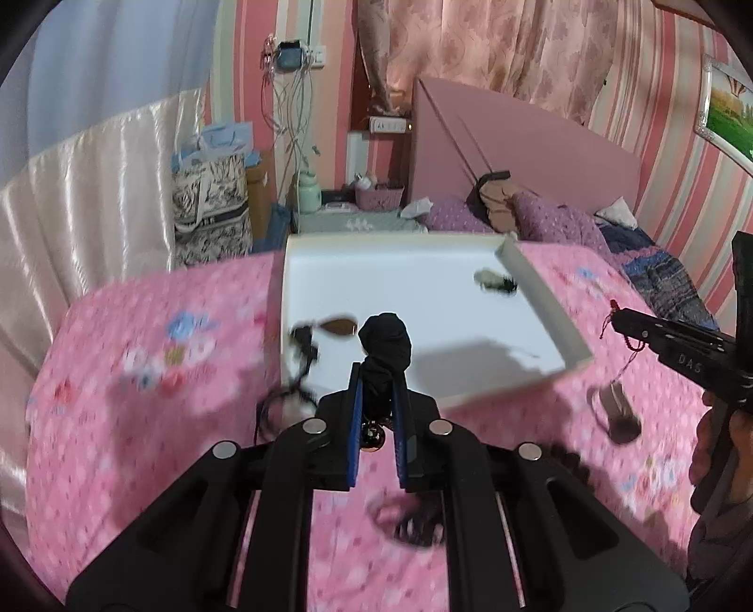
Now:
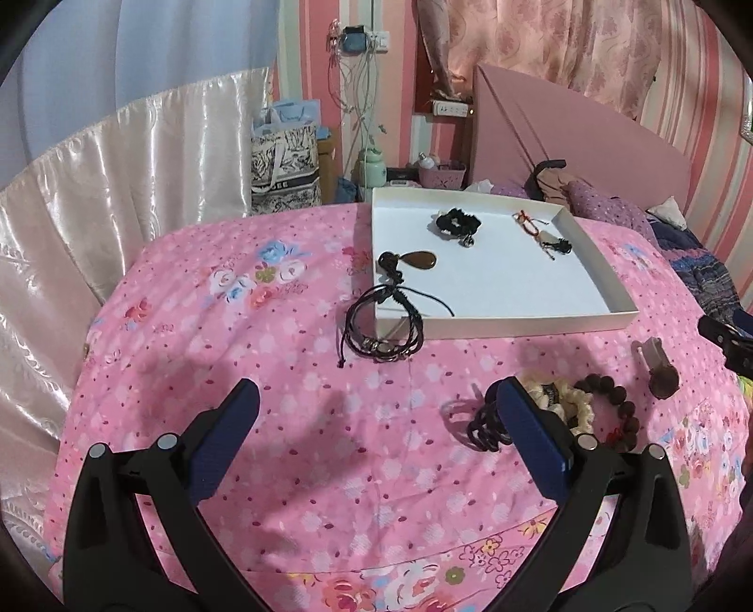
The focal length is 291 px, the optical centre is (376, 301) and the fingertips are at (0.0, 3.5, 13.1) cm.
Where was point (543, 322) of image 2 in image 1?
[484, 395]
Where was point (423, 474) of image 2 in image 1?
[355, 572]
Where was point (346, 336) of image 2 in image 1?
[259, 429]
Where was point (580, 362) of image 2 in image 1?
[528, 428]
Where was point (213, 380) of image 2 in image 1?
[137, 484]
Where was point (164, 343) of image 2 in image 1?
[90, 433]
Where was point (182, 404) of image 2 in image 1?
[115, 504]
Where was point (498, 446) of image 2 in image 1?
[432, 539]
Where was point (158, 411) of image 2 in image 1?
[97, 508]
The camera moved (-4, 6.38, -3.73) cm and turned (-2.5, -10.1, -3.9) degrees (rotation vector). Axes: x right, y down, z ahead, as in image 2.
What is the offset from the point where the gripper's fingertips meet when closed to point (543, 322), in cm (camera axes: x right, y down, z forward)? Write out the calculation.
In image 1: (484, 395)
Lens distortion: too large to triangulate
Depth ≈ 26.7 cm
Right of the camera ≈ 17.4 cm
Down from the camera ≈ 2.2 cm
From the fingertips = (right, down, depth) − fingertips = (17.4, 2.2, 26.7) − (0.0, 3.5, 13.1) = (17.4, -1.3, 13.6) cm
Would the fingertips close on that exact spot? no
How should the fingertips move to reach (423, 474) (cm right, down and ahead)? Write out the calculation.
In image 1: (355, 572)
Lens distortion: too large to triangulate
Depth ≈ 19.4 cm
Right of the camera ≈ 3.6 cm
Down from the camera ≈ 13.4 cm
From the fingertips = (right, down, depth) − fingertips = (3.6, 13.4, 19.4) − (0.0, 3.5, 13.1) = (3.6, 9.9, 6.3) cm
Would the fingertips close on that exact spot? no
